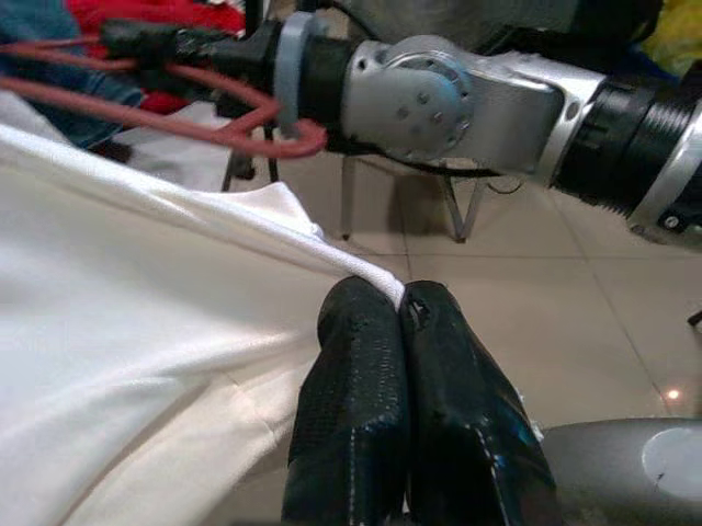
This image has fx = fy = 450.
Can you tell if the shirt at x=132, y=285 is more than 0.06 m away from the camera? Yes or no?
yes
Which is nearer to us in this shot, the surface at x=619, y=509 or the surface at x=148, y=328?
surface at x=148, y=328
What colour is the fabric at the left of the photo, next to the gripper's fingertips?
White
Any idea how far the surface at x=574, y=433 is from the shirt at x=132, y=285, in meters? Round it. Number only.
0.40
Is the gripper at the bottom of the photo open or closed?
The gripper is closed, pinching the edge of the fabric.
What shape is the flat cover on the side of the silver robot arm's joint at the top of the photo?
Round
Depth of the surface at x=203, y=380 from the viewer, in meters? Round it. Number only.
0.11
